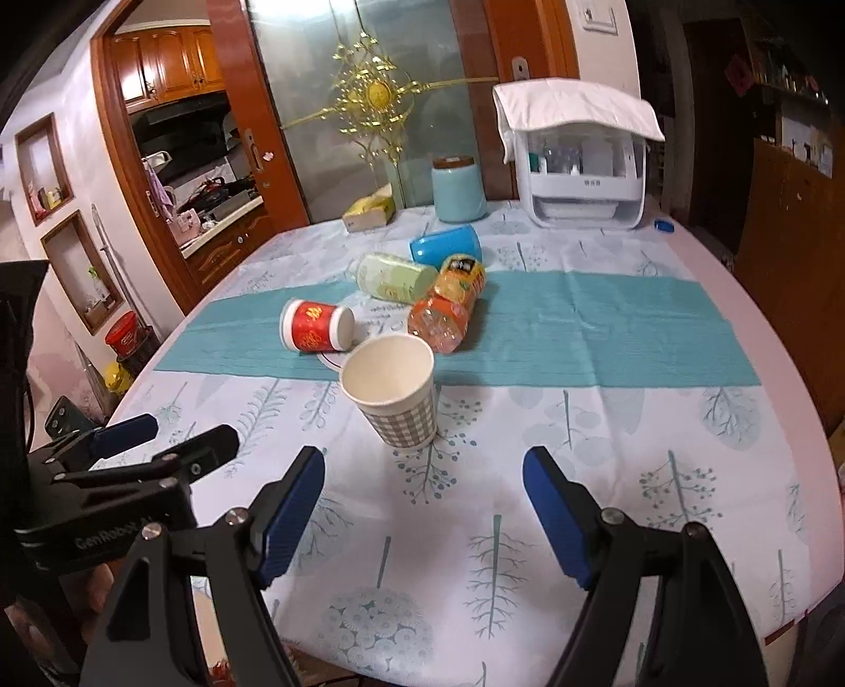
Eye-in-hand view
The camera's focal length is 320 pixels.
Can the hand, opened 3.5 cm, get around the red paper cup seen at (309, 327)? No.
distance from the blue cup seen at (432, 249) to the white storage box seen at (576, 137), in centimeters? ~36.1 cm.
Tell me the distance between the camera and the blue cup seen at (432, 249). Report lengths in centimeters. ~45.5 cm.
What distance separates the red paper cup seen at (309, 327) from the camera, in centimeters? ~36.5 cm.
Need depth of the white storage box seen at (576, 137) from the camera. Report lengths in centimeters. ~43.2 cm.
